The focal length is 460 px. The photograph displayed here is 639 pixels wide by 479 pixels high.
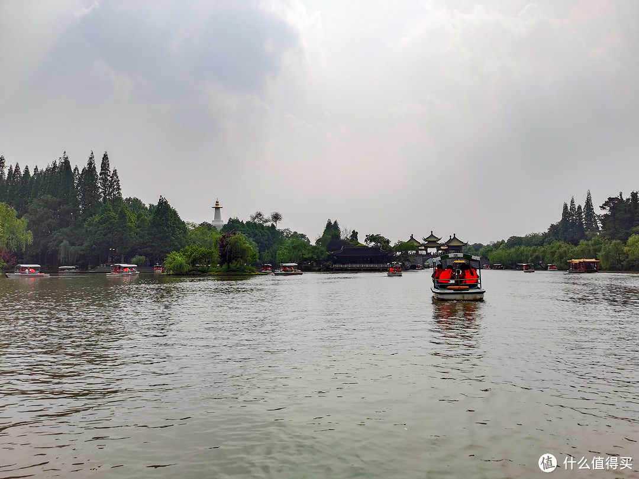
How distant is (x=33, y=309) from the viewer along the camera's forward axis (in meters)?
27.6

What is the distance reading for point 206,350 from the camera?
15.2m

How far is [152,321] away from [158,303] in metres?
10.3

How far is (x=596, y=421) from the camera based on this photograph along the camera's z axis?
8.27m

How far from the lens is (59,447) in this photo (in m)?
7.14

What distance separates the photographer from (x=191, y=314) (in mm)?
25891

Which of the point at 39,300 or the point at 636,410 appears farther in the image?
the point at 39,300

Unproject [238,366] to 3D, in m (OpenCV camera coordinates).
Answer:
(-2.26, 3.54, 12.84)

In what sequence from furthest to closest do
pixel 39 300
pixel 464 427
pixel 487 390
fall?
pixel 39 300, pixel 487 390, pixel 464 427

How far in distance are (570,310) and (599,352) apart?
15.1m

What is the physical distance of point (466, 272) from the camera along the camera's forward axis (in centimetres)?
3628

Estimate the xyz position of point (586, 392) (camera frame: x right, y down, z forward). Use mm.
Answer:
(5914, 3386, 10180)

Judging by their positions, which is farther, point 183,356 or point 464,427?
point 183,356

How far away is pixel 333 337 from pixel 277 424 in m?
10.0

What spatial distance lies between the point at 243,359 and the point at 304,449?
275 inches

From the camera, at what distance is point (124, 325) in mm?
21062

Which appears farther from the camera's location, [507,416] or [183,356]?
[183,356]

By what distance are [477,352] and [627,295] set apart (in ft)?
103

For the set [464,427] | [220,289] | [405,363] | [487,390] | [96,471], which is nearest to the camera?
[96,471]

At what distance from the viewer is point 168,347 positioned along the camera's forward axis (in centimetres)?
1568

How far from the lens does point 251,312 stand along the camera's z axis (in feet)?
89.0

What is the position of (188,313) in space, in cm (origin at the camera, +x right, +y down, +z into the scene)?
(-746, 423, 2619)

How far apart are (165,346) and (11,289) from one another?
41.1m
